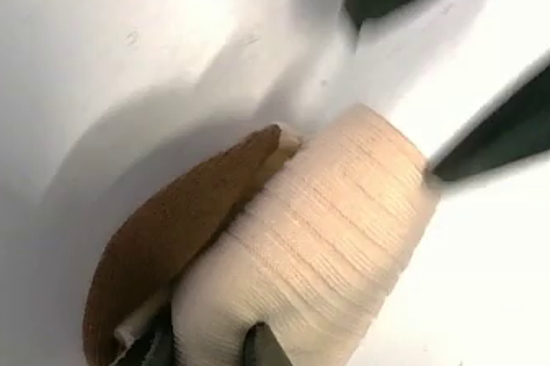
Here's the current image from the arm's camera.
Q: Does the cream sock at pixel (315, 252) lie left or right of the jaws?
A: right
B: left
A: A: right
